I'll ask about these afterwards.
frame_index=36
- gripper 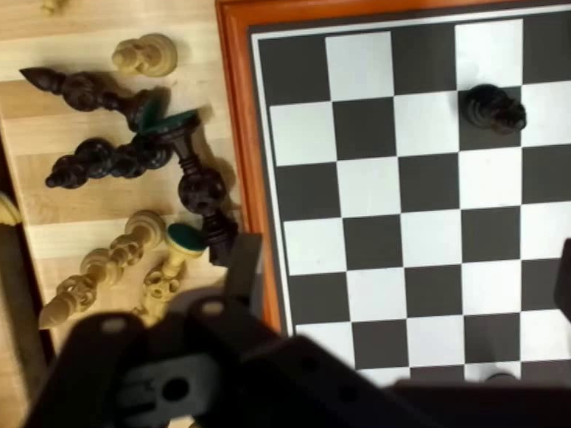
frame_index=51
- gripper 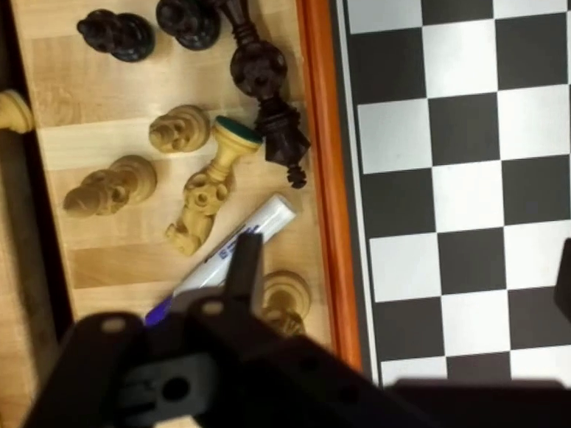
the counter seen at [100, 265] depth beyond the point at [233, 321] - 9 inches
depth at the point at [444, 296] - 13 inches
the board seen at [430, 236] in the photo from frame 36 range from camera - 14 inches
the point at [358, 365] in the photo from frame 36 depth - 16 inches
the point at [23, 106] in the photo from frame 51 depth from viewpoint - 13 inches
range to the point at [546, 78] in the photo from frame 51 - 11 inches
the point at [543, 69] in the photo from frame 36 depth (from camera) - 13 inches
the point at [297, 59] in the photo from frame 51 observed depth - 12 inches
